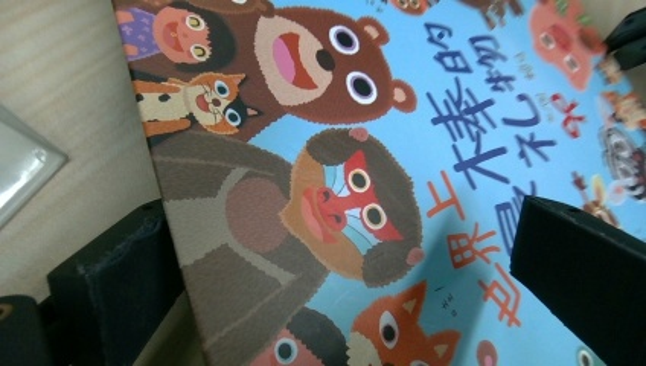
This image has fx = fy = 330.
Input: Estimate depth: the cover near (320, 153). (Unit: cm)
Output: 9.0 centimeters
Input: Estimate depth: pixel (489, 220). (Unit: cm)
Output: 11.1 centimeters
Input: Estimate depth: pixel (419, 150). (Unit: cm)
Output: 10.9 centimeters
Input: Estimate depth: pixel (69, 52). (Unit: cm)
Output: 10.7 centimeters
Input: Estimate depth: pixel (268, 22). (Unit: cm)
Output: 10.1 centimeters
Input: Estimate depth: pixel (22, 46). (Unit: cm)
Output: 10.2 centimeters
